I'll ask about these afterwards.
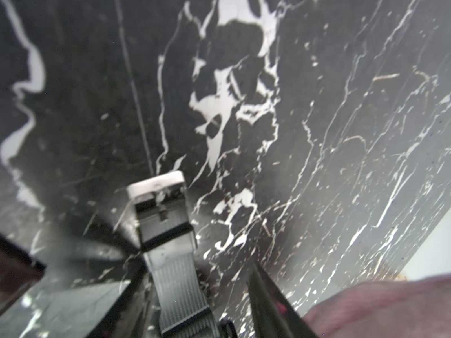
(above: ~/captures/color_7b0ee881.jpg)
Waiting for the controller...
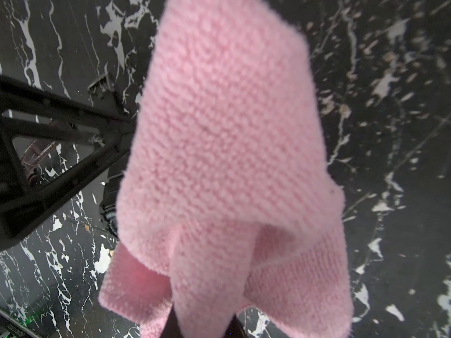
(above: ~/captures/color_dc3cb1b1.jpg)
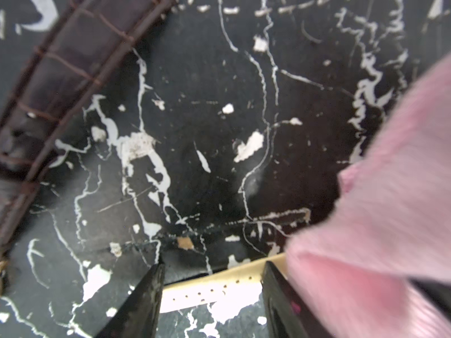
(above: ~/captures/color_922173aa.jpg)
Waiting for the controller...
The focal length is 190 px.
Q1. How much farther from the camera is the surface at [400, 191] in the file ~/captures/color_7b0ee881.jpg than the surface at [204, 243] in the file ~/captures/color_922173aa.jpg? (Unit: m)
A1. 0.139 m

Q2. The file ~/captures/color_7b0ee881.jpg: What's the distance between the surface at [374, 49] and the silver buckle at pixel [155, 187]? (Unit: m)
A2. approx. 0.128 m

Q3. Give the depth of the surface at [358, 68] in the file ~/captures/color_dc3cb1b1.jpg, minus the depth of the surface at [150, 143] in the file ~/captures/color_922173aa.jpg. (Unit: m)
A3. 0.029 m

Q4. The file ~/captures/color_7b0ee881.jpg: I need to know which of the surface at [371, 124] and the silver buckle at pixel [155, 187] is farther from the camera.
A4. the surface at [371, 124]

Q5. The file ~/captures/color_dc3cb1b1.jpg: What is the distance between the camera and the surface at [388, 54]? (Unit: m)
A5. approx. 0.101 m

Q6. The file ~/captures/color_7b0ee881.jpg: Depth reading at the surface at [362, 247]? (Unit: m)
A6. approx. 0.256 m

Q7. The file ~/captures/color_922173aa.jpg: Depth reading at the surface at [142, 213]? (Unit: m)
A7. approx. 0.083 m

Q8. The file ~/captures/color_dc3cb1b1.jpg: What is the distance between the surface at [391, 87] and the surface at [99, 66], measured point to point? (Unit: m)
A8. approx. 0.191 m

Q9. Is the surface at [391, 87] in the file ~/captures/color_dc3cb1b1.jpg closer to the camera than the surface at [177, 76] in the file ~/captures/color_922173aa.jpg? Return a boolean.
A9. false

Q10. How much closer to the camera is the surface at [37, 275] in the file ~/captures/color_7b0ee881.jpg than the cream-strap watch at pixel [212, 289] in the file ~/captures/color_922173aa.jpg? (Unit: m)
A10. 0.040 m

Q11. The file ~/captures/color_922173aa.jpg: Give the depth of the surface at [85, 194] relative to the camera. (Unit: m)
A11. approx. 0.079 m

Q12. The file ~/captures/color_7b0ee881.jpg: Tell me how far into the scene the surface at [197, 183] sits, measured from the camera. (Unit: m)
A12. approx. 0.075 m

